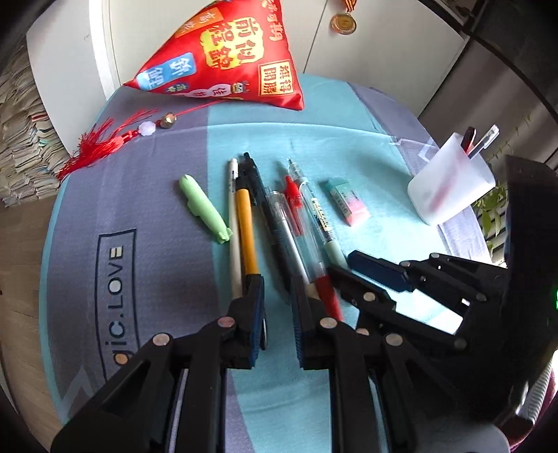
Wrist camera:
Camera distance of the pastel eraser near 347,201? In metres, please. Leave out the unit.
0.183

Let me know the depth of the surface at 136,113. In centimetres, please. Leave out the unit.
19.8

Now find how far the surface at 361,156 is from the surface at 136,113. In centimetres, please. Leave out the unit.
28.8

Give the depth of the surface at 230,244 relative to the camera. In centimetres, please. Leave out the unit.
15.2

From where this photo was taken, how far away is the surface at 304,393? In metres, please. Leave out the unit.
0.115

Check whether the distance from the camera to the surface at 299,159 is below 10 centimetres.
no

